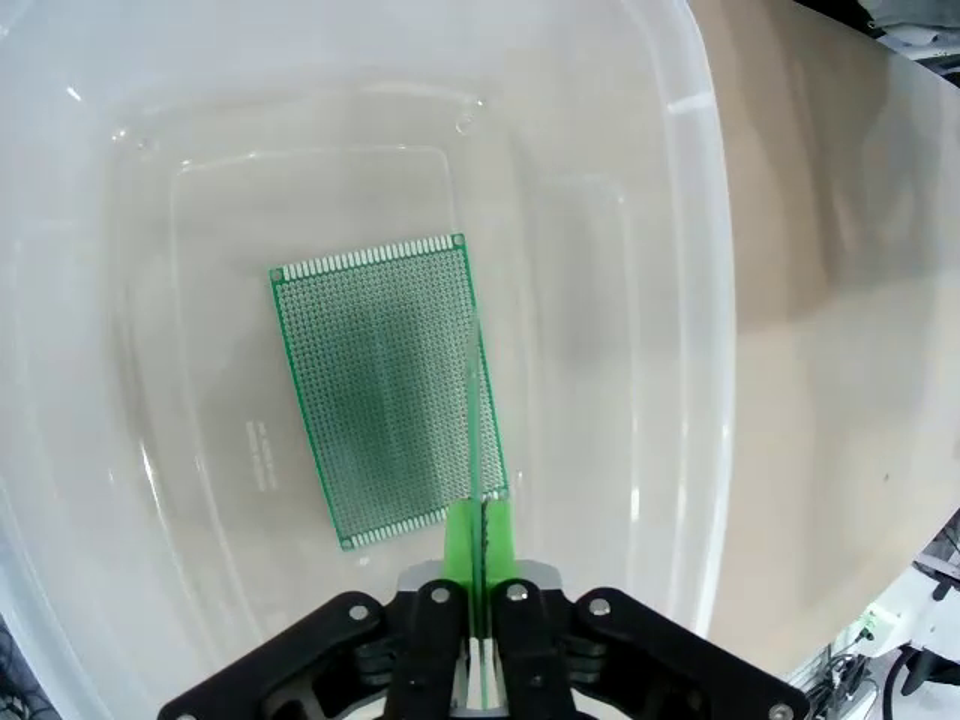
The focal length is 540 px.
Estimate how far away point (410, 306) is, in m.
0.214
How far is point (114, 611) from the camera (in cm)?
18.6
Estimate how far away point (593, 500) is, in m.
0.268
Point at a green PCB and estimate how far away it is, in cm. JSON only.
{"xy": [378, 321], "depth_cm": 21.0}
